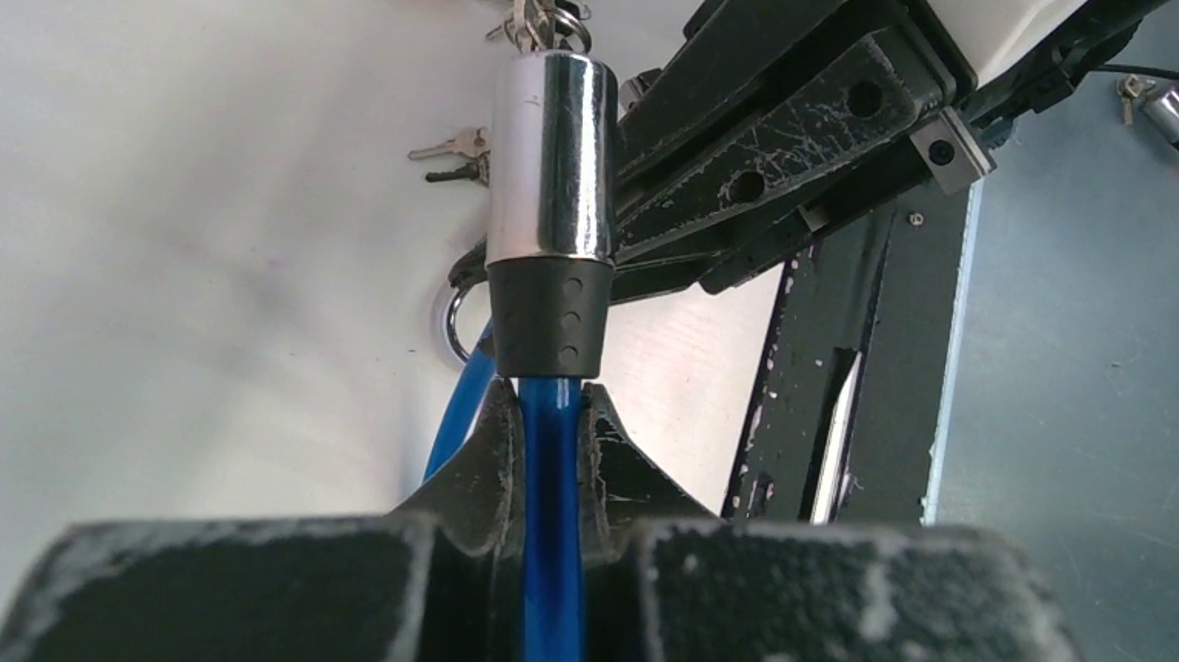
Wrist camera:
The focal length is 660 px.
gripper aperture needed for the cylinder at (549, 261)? 2.2cm
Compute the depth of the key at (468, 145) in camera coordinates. 35.6cm
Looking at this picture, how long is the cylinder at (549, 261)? 6.0cm
